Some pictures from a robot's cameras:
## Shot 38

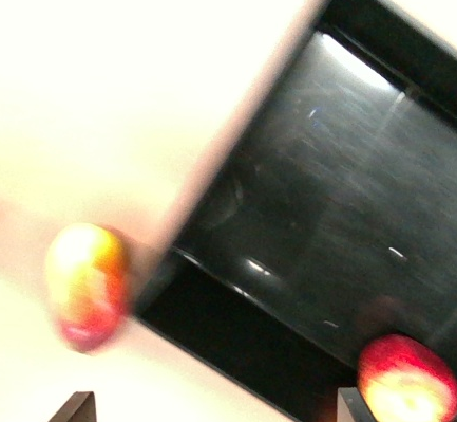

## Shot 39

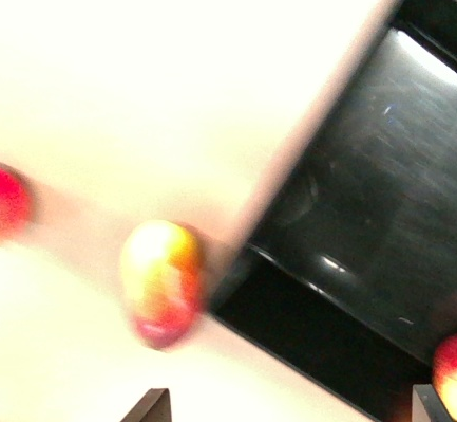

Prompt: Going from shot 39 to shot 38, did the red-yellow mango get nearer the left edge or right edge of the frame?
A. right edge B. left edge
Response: B. left edge

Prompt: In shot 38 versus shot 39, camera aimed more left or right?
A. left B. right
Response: B. right

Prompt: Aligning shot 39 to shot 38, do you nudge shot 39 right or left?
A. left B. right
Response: A. left

